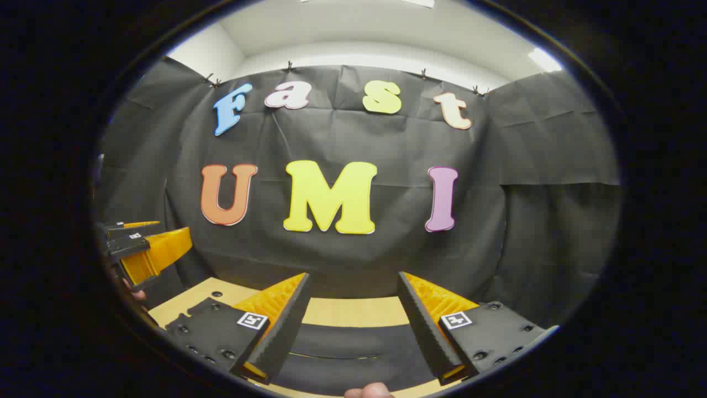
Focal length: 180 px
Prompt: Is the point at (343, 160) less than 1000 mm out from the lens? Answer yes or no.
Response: Yes.

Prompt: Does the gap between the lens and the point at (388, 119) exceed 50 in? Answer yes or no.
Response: No.

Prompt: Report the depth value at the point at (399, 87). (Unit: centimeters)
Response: About 74 cm.

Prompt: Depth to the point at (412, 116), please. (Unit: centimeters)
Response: About 74 cm.

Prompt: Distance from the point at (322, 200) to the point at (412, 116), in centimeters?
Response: About 63 cm.

